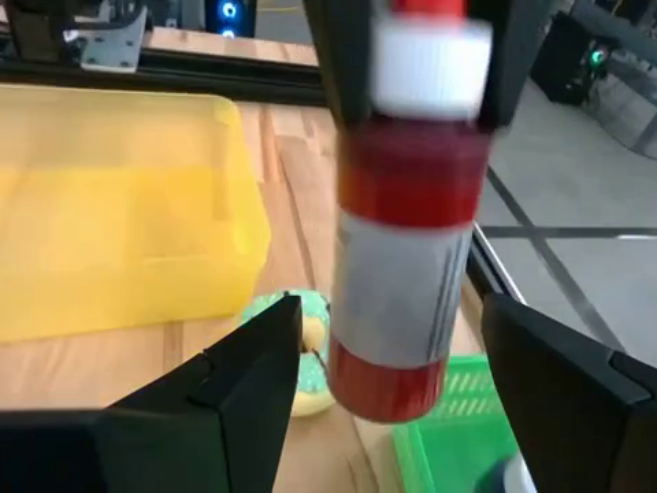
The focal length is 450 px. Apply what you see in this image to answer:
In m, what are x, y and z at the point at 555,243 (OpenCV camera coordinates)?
(0.976, -0.015, 1.840)

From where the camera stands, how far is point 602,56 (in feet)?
9.042

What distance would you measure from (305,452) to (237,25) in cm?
211.4

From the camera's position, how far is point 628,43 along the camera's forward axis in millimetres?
2672

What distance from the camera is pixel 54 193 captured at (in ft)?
1.181

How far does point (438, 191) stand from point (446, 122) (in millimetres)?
13

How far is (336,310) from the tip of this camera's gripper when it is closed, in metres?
0.017

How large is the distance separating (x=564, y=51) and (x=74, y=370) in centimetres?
346.7

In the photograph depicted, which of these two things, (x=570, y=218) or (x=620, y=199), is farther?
(x=620, y=199)

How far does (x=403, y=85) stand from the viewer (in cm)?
7.8

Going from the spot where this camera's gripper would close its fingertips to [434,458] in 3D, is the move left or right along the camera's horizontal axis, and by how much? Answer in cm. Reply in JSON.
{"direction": "right", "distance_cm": 4.4}

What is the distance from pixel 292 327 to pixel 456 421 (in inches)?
8.78

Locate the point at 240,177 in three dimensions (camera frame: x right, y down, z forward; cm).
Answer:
(-6.7, -5.3, 34.6)

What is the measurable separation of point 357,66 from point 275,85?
47.4 centimetres

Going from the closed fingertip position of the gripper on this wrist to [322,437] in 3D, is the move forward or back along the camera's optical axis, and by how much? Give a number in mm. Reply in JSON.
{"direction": "forward", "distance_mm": 149}

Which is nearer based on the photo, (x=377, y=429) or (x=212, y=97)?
(x=377, y=429)

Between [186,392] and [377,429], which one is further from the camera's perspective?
[377,429]

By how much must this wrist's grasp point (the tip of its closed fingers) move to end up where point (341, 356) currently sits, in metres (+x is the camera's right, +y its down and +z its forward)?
(-0.015, 0.010, 0.004)

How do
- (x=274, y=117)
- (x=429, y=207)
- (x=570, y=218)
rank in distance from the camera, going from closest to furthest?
(x=429, y=207)
(x=274, y=117)
(x=570, y=218)

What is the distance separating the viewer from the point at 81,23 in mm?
462

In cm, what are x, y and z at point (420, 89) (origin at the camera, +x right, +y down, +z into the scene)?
(1.6, -2.8, 7.8)

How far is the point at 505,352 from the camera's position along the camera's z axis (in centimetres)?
9.0

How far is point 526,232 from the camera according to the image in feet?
6.100

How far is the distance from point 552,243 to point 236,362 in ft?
6.614

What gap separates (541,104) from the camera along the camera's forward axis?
2.941 meters

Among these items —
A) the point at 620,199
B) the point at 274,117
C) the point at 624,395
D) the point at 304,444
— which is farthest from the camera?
the point at 620,199

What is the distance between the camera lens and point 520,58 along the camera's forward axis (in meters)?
0.083
